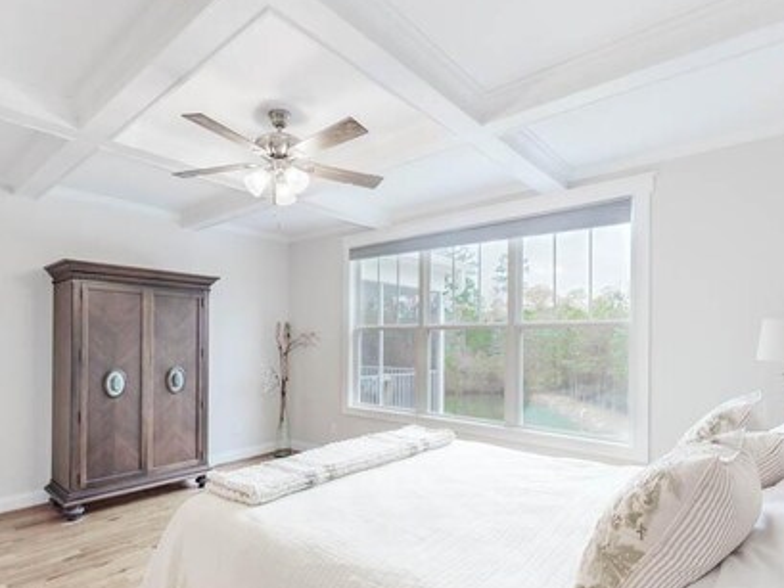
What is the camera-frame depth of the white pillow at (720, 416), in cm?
168.8
